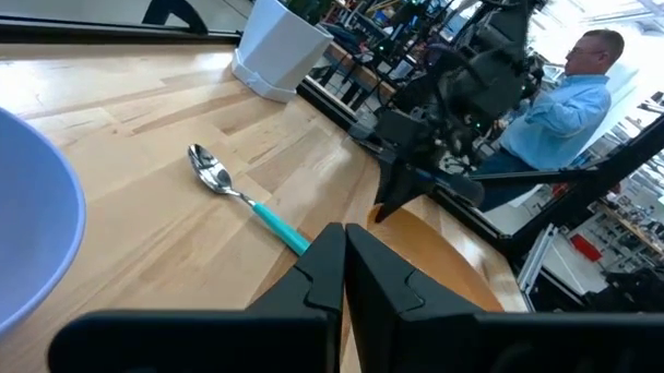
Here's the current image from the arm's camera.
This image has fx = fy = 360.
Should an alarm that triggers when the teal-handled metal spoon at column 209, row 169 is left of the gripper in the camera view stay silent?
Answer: No
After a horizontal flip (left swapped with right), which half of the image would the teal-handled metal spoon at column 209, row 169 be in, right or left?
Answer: Right
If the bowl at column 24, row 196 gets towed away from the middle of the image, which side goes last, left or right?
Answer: Right
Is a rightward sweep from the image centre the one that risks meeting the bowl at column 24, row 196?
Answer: No
